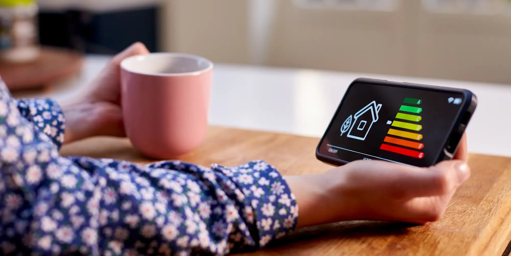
Could you tell me the width of the pink ceramic mug near column 165, row 102?
A: 8.8 cm
B: 4.1 cm
Answer: A: 8.8 cm
What is the longest dimension of the black phone case near column 453, row 128?
A: 3.5 cm
B: 12.1 cm
C: 6.5 cm
Answer: B: 12.1 cm
How far should the jaws open to grab the black phone case near column 453, row 128?
A: 6.7 cm
B: 24.0 cm
C: 12.7 cm
Answer: A: 6.7 cm
Roughly how long would you say the mug rim near column 170, row 54 is?
A: 2.8 cm
B: 5.2 cm
C: 9.7 cm
Answer: C: 9.7 cm
